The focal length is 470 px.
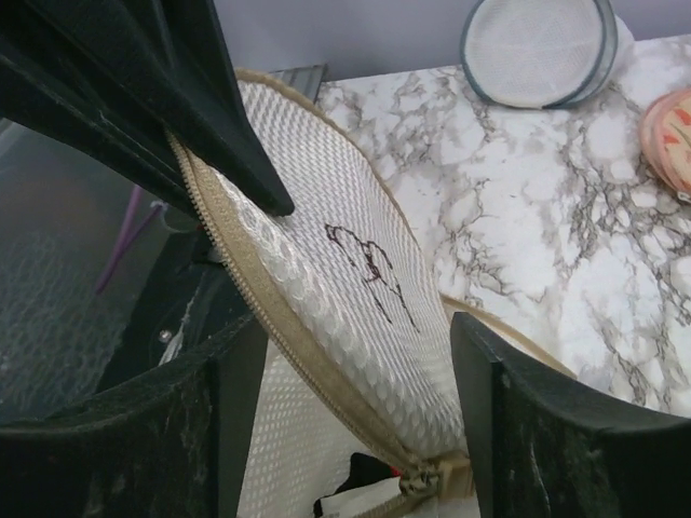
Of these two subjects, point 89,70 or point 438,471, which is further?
point 438,471

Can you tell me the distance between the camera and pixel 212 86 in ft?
0.40

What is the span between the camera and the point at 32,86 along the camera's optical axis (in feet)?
0.29

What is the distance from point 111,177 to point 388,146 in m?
0.38

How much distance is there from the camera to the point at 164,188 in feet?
0.34

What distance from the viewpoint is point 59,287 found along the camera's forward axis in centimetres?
52.1

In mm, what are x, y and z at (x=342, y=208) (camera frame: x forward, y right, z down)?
(147, -1, -16)

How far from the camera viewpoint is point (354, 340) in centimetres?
10.5

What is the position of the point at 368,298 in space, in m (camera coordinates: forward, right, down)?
(0.126, 0.006, 0.011)

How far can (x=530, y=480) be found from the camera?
0.07 meters

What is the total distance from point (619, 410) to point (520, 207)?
1.309 ft

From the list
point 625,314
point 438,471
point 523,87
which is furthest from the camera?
point 523,87

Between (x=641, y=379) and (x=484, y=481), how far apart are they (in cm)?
27.3

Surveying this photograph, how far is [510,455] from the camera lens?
84 millimetres

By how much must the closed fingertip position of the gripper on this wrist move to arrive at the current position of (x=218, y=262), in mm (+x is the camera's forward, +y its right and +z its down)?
(331, -130, -15)

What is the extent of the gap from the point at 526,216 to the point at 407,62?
37.2 cm

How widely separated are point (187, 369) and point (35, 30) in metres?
0.07

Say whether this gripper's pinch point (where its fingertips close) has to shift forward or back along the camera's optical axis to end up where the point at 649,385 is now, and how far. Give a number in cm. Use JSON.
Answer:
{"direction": "forward", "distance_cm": 15.7}

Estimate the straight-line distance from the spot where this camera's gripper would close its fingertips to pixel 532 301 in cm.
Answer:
26.8

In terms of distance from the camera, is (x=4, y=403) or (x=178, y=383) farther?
(x=4, y=403)

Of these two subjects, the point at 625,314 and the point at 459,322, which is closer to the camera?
the point at 459,322

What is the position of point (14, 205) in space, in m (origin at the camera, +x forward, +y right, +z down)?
(0.659, -0.445, -0.072)

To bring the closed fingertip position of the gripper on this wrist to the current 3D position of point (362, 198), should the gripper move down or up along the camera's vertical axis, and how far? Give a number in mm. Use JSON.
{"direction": "up", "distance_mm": 41}

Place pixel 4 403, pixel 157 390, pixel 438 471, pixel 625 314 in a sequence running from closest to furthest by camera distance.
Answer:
pixel 157 390 → pixel 438 471 → pixel 625 314 → pixel 4 403

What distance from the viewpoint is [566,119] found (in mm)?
509

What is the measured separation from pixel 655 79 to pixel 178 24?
58.6 cm

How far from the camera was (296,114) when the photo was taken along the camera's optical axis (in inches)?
6.40
